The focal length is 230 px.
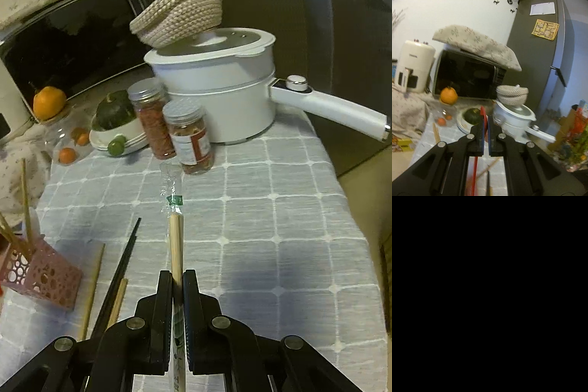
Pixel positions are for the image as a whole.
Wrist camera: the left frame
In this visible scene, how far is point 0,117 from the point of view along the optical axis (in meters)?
0.469

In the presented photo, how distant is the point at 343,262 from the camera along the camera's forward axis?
24.5 cm

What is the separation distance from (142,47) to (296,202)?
0.504 m

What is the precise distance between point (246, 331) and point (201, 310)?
0.066ft

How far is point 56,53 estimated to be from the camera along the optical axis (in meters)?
0.408

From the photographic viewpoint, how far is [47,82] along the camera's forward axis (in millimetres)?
443

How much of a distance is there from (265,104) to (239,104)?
0.186 feet

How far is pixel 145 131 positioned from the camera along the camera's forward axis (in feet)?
1.308

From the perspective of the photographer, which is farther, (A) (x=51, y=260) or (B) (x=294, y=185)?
(B) (x=294, y=185)

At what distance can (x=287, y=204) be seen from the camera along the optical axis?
31.8 centimetres

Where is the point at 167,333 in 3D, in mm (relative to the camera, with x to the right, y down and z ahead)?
(-9, 45, 68)

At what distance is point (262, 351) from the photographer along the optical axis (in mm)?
60

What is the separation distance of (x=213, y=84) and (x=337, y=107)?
0.627 ft

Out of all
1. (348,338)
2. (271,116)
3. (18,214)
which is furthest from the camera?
(18,214)

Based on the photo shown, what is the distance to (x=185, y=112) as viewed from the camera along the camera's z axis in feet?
1.028

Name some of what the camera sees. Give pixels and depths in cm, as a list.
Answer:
- grey checked tablecloth (272,224): 30.5 cm

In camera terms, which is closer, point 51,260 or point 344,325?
point 344,325

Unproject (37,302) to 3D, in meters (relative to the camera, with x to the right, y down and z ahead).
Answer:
(-0.256, 0.167, 0.286)
